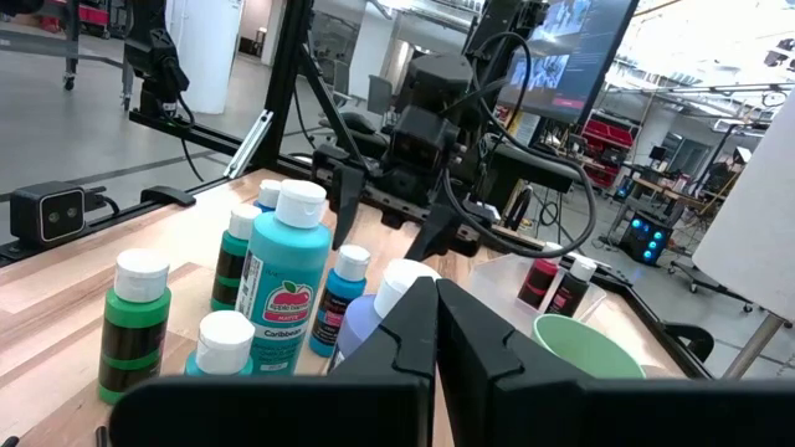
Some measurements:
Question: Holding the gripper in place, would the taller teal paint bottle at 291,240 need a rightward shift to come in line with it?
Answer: yes

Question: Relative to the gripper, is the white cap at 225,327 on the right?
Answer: no

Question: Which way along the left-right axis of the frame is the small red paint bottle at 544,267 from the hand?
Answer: right

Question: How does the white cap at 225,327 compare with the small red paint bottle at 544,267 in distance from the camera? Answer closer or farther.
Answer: closer

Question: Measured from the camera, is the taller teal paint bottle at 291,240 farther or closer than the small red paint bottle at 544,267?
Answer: closer

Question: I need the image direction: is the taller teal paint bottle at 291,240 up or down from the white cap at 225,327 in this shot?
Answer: up

